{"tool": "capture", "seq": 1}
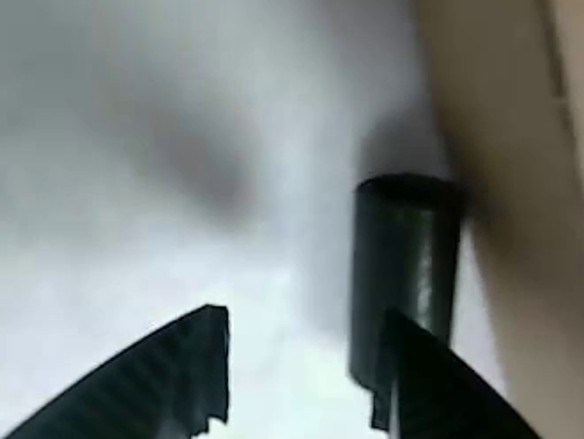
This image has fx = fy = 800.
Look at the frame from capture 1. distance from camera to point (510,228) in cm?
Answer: About 12.0 cm.
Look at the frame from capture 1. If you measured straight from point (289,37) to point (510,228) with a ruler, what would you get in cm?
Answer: About 4.5 cm.
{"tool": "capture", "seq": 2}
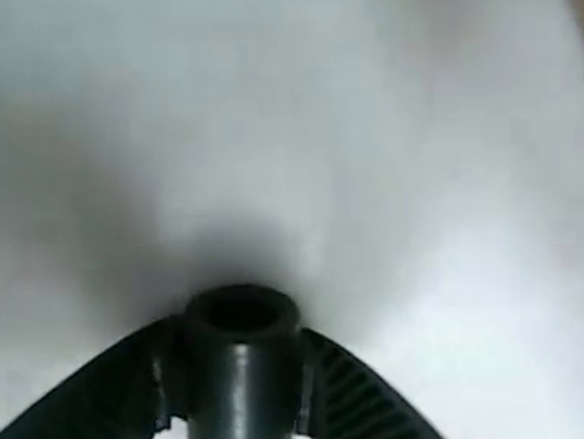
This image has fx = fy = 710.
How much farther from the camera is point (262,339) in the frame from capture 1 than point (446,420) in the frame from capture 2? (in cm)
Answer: 2.4 cm.
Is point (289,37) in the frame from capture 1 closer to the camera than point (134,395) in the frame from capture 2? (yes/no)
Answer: No.
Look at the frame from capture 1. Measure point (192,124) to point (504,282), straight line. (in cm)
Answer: About 5.7 cm.
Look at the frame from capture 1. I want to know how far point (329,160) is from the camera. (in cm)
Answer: About 13.3 cm.
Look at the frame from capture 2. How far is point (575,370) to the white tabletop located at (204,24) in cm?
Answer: About 8.0 cm.
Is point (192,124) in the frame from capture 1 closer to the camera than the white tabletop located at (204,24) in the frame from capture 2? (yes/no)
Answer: No.
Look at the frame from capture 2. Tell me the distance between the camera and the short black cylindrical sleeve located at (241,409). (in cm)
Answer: About 10.7 cm.
